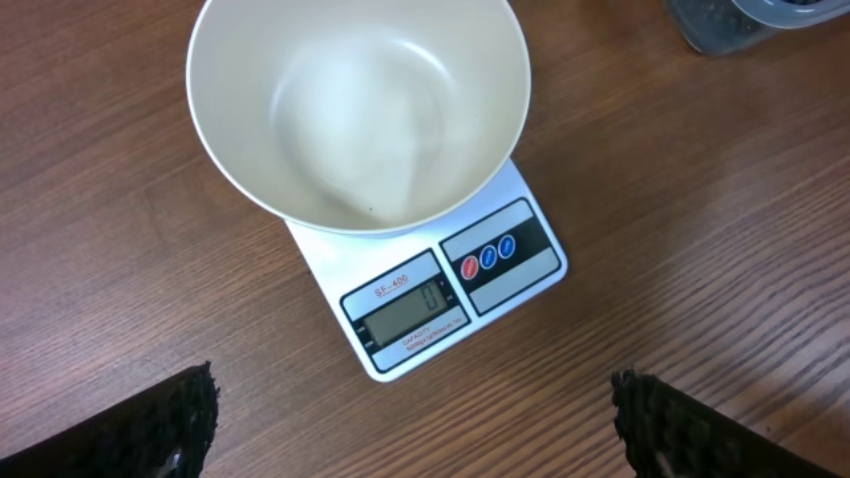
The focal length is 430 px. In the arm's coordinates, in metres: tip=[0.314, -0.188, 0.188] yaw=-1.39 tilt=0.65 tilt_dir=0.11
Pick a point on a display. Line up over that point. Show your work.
Display: pixel (420, 304)
Going straight down, the gripper lands at: (407, 346)
Offset right in the picture ~ 0.008 m
Offset up in the picture ~ 0.026 m
Picture right, in the arm's axes = (cos(yaw), sin(yaw)) = (cos(-1.39), sin(-1.39)) = (0.180, -0.984)
Picture up, in the arm's axes = (-sin(yaw), cos(yaw)) = (0.984, 0.180)
Move = offset right * picture right + offset up * picture up = 0.008 * (0.180, -0.984) + 0.026 * (0.984, 0.180) = (0.027, -0.003) m
New position = tip + move = (0.314, -0.188) + (0.027, -0.003) = (0.341, -0.191) m
Distance to move = sqrt(0.027**2 + (-0.003)**2) = 0.027 m
Lined up before moving (within 0.02 m)? 0.027 >= 0.02, so no
